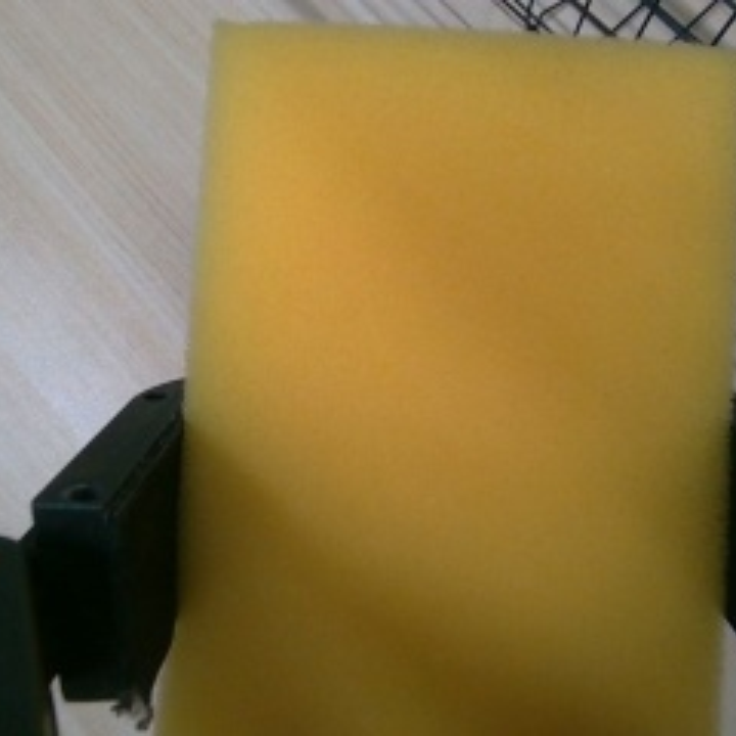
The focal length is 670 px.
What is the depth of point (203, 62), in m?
0.17
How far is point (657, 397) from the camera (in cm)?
8.1
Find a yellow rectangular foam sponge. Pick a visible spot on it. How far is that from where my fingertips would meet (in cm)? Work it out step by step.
Where the fingertips would meet: at (425, 406), depth ≈ 11.2 cm
Yellow rectangular foam sponge: at (461, 400), depth ≈ 8.1 cm
Ahead = object depth - fingertip depth = 8.1 - 11.2 = -3.1 cm
Right of the fingertips ≈ 0.2 cm
Down from the fingertips ≈ -0.3 cm
Distance = √(ahead² + right² + down²) = √((-3.1)² + 0.2² + (-0.3)²) = 3.1 cm
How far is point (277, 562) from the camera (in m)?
0.08
